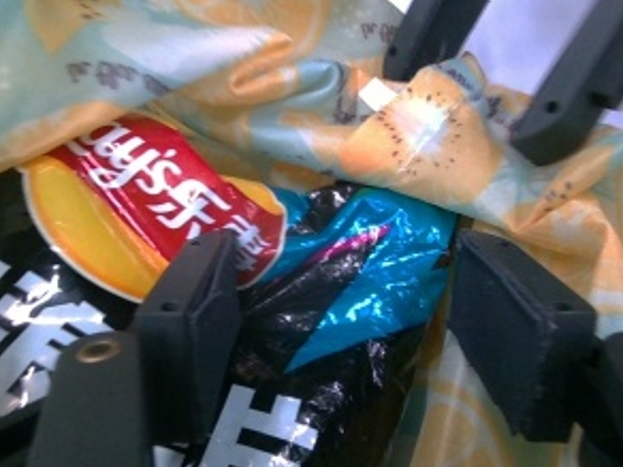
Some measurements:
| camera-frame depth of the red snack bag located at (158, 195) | 10.1 cm |
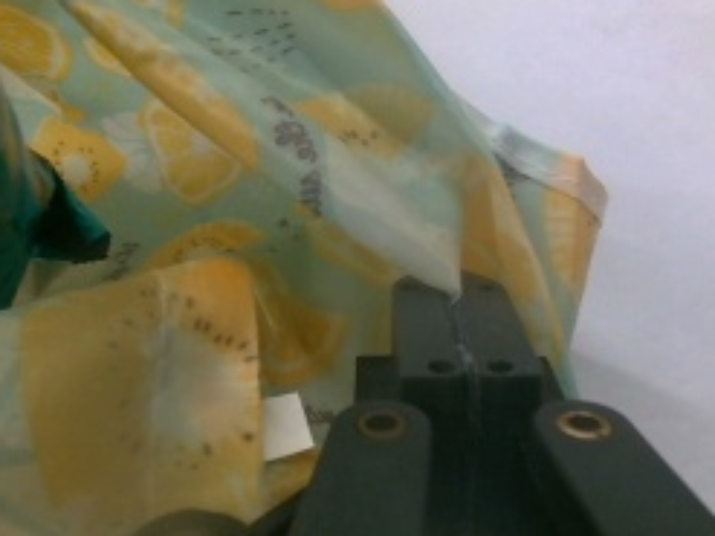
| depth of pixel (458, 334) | 8.8 cm |
